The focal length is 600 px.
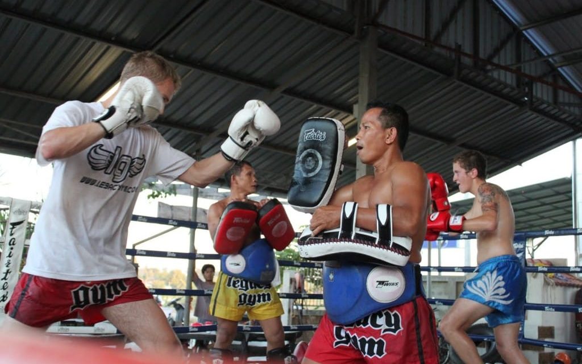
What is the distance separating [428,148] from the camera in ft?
41.5

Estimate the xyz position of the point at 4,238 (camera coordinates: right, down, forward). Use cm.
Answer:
(-223, 44, 470)

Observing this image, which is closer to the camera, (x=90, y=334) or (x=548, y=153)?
(x=90, y=334)

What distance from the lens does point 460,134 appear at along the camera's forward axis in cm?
1254

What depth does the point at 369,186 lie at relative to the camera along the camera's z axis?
2.51 meters

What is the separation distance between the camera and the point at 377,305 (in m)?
2.20

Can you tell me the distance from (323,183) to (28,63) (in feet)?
22.4

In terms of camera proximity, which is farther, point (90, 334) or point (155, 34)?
point (155, 34)

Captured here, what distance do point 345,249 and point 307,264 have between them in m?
3.51

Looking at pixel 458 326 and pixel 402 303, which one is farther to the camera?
pixel 458 326

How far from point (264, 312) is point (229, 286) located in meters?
0.29

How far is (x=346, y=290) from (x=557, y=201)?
16153 millimetres

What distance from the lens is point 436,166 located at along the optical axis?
13.6 meters

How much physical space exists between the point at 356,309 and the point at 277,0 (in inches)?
239

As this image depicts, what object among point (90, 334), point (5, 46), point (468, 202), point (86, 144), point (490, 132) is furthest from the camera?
point (468, 202)

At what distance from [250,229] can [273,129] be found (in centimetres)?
173

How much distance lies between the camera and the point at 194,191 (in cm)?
1091

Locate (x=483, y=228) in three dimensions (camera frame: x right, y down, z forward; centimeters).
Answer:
(113, 27, 353)

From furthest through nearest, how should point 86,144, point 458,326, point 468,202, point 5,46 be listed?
point 468,202
point 5,46
point 458,326
point 86,144

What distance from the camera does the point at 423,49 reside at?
9.39 meters

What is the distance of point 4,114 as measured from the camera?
915 cm

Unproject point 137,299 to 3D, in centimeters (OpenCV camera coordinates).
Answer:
(-57, 44, 223)

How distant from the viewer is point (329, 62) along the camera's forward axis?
9125 mm
